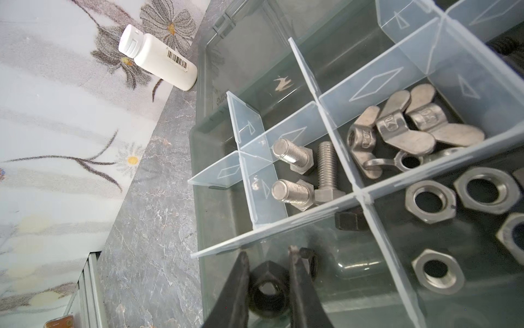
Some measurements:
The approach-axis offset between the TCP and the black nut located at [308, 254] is 0.037 m.
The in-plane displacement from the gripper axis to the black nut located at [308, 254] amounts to 0.033 m to the right and 0.042 m down.
